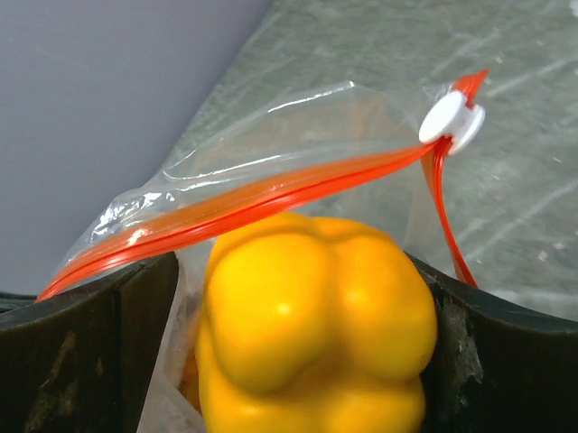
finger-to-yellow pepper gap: 2.8 in
